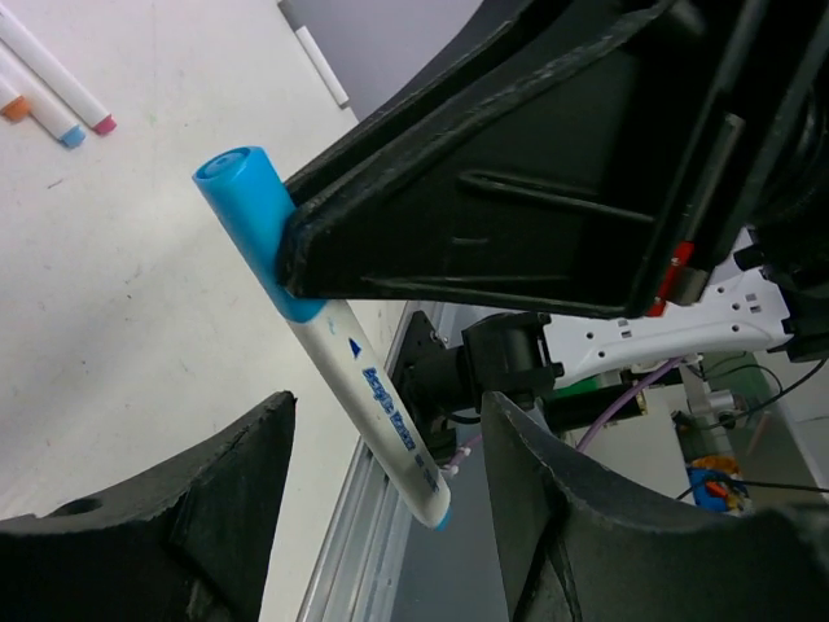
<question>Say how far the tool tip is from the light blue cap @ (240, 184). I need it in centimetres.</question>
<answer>roughly 8.7 cm</answer>
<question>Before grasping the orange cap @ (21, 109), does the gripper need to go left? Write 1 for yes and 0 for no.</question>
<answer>1</answer>
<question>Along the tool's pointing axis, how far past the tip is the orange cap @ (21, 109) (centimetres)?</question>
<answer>Estimated 16.2 cm.</answer>
